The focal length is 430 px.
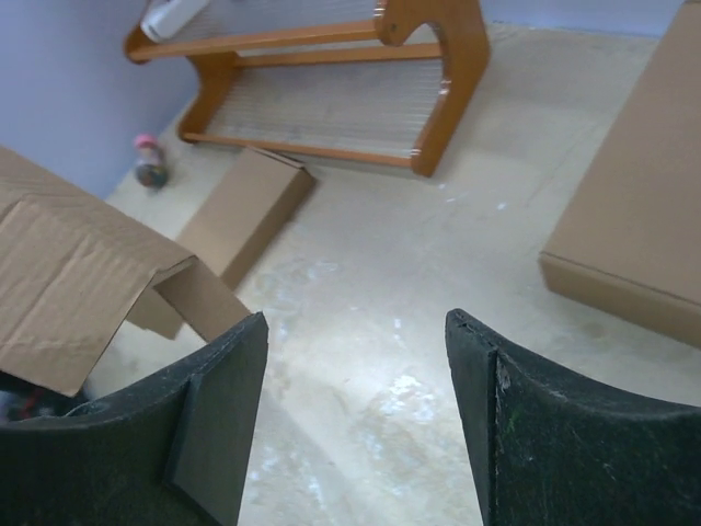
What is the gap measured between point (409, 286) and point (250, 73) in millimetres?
565

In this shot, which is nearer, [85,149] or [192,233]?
[192,233]

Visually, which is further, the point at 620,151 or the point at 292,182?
the point at 292,182

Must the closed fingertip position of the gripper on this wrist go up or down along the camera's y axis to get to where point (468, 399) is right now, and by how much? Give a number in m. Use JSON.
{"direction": "down", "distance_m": 0.020}

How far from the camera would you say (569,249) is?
306 mm

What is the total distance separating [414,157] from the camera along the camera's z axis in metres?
0.45

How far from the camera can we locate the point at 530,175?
41.7 cm

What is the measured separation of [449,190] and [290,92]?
36.6 cm

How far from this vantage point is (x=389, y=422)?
0.37m

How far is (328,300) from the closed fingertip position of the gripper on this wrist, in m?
0.32

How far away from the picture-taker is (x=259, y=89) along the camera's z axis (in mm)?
736

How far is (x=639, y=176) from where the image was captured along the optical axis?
305mm

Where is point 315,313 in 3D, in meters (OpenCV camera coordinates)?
(-0.045, 0.049, 0.465)

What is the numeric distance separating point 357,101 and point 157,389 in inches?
22.66

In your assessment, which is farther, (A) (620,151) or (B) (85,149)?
(B) (85,149)

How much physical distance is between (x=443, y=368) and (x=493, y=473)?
0.927 feet

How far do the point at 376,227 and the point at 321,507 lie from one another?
280 millimetres

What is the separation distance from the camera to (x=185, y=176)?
0.72 metres

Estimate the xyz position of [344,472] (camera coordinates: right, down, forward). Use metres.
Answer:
(-0.012, 0.177, 0.372)

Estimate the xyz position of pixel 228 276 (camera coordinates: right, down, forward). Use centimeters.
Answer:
(-15.8, 1.0, 52.6)

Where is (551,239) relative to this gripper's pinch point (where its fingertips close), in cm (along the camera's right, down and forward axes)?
(14.4, -3.7, 16.5)

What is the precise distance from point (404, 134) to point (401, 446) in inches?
13.87

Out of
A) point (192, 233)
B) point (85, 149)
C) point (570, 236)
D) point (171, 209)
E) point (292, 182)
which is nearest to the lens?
point (570, 236)

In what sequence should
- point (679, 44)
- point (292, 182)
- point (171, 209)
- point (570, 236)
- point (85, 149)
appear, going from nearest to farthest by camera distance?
point (570, 236) < point (679, 44) < point (292, 182) < point (171, 209) < point (85, 149)

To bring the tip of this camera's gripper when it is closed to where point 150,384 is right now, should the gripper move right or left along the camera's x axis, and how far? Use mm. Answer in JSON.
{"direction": "left", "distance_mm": 40}

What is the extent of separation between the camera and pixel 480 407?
0.345ft

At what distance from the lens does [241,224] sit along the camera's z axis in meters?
0.54
